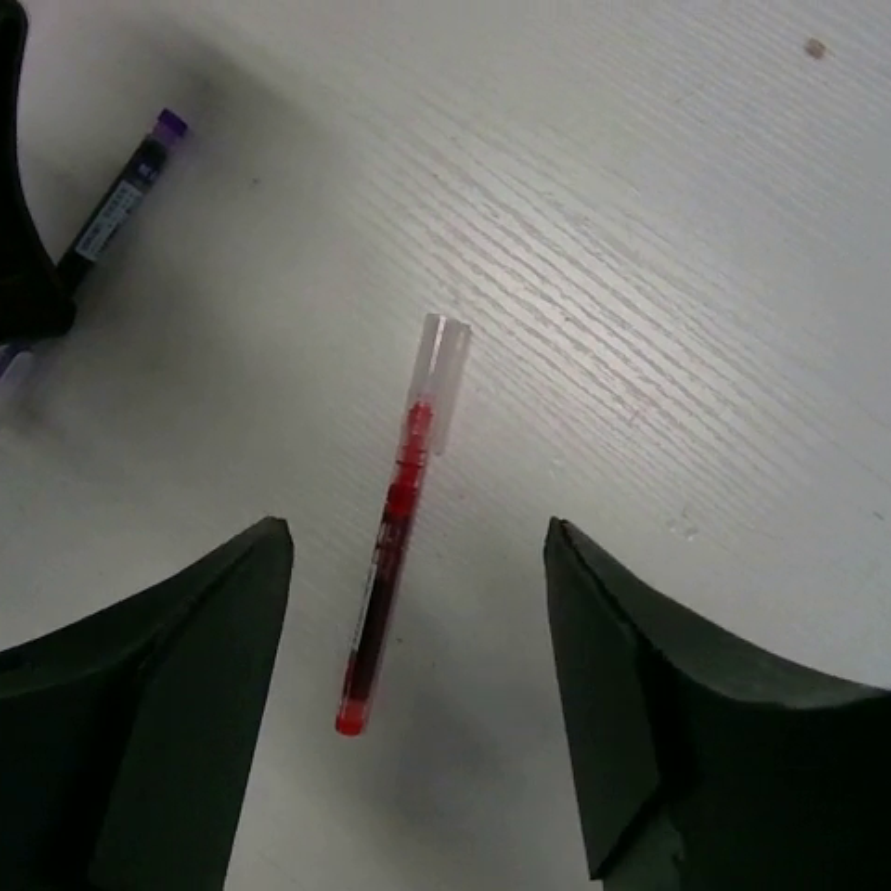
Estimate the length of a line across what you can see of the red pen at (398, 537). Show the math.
True span ≈ 14.2 cm
Endpoints: (351, 736), (450, 321)
Span in pixels = √((450 - 351)² + (736 - 321)²) = 427 px
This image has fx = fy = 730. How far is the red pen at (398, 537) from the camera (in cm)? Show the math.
Distance = focal length × true span / span in pixels = 730 × 14.2 / 427 = 24.3 cm
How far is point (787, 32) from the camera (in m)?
0.228
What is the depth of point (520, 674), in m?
0.241
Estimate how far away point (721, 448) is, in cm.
23.2
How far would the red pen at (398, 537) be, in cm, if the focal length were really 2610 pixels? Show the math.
Distance = focal length × true span / span in pixels = 2610 × 14.2 / 427 = 86.8 cm
